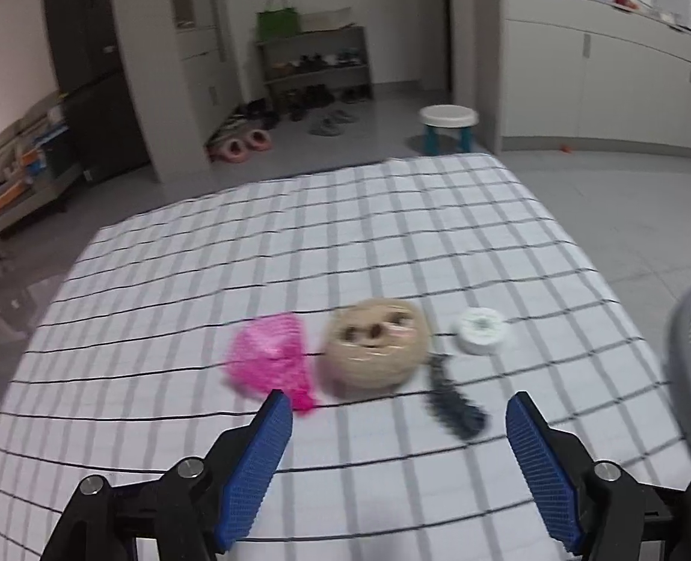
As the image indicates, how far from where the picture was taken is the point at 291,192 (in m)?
0.499

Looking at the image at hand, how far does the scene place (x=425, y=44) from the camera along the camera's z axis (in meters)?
2.463

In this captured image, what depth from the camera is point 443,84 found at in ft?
8.759

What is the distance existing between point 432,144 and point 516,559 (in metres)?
1.642

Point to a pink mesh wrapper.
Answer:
[270, 358]

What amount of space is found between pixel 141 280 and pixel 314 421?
0.305 m

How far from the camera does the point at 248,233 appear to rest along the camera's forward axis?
43.6cm

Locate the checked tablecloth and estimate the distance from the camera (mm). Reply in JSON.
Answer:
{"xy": [339, 235], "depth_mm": 400}

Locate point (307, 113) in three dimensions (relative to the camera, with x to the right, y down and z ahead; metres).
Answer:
(-0.312, -1.218, 2.502)

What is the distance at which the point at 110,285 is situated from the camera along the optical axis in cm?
41.8

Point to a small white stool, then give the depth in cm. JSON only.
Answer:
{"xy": [447, 124], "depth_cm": 142.9}

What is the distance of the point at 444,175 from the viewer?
0.476 meters

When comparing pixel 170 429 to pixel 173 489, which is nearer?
pixel 173 489

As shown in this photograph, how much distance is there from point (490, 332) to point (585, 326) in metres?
0.086

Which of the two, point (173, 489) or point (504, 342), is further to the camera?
point (504, 342)

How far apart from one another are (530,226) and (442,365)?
0.692ft

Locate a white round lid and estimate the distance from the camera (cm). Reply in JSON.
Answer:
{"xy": [483, 328], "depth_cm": 26.1}

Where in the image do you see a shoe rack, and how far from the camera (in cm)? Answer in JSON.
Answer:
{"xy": [315, 70], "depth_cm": 237.0}

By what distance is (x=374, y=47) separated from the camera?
8.158 ft

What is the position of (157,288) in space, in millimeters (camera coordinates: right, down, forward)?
(-219, 6, 388)

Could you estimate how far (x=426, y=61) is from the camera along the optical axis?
8.392 ft

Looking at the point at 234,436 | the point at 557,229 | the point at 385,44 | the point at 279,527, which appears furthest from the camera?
the point at 385,44
